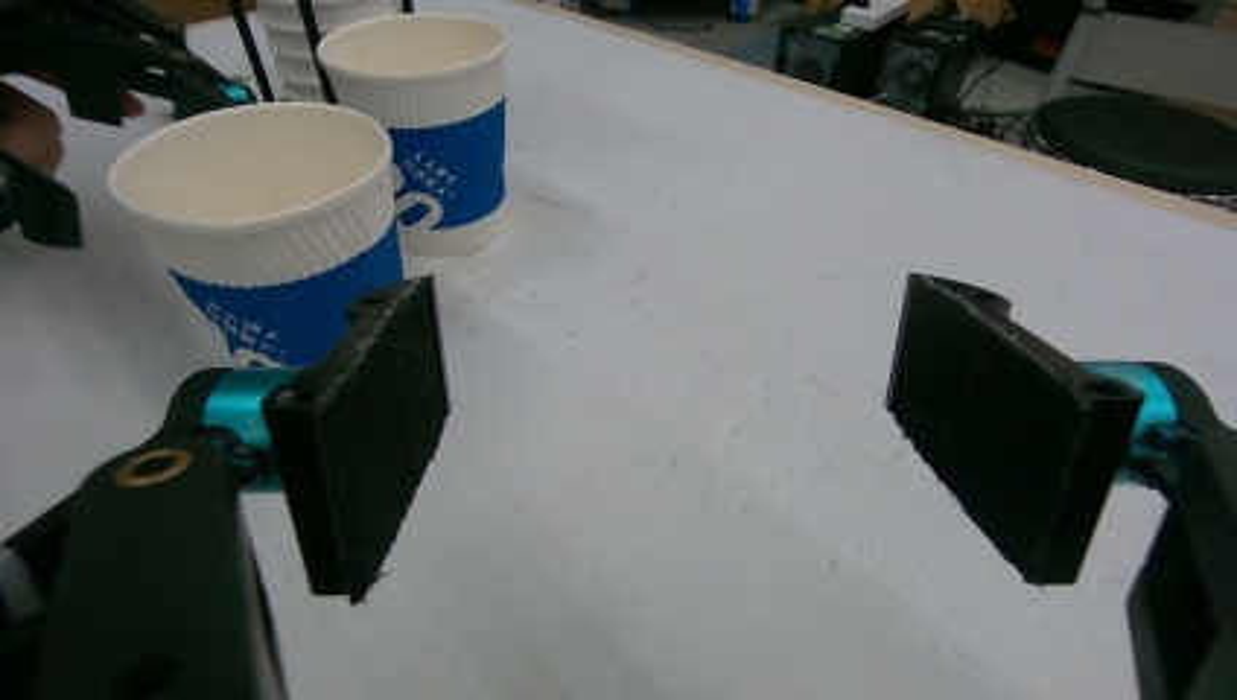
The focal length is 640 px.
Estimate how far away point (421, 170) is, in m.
0.273
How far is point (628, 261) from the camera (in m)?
0.310
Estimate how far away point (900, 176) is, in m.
0.381
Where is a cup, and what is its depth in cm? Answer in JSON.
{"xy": [252, 188], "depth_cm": 22.1}
